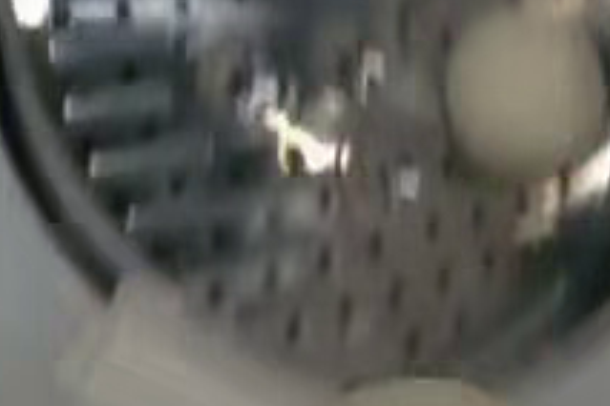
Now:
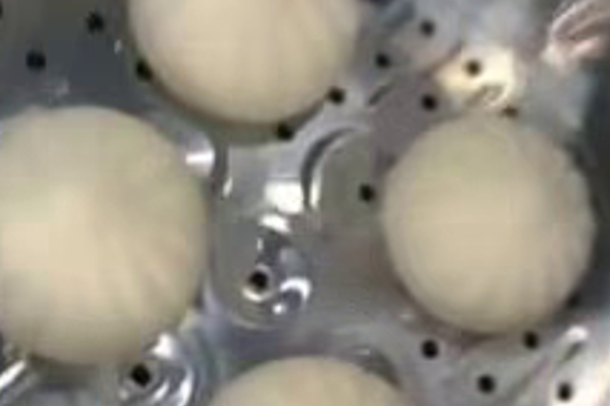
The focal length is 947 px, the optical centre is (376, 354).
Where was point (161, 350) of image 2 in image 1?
[260, 79]
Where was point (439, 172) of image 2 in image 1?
[508, 39]
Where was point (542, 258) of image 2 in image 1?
[557, 130]
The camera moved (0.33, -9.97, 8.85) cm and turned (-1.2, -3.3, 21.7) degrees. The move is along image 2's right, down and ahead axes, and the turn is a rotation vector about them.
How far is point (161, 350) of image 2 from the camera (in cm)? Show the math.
Same point in image 1: (260, 79)
Lens distortion: small
Without the rotation = (260, 79) rotated by (1.2, 3.3, -21.7) degrees = (217, 112)
Disparity in y = 112 - 350 = -238 px
Pixels from centre = 112 - 354 = -242 px
Depth = (focal length × move down - pixels from centre × move ahead) / disparity = (947 × (-9.97) - (-242) × 8.85) / (-238) = (-9441.59 - (-2141.7)) / (-238) = -7299.89 / (-238) = 30.7 cm
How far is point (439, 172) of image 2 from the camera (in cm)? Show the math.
Same point in image 1: (508, 39)
Lens distortion: small
Without the rotation = (508, 39) rotated by (1.2, 3.3, -21.7) degrees = (432, -22)
Disparity in y = -22 - 172 = -194 px
Pixels from centre = -22 - 354 = -376 px
Depth = (focal length × move down - pixels from centre × move ahead) / disparity = (947 × (-9.97) - (-376) × 8.85) / (-194) = (-9441.59 - (-3327.6)) / (-194) = -6113.99 / (-194) = 31.5 cm
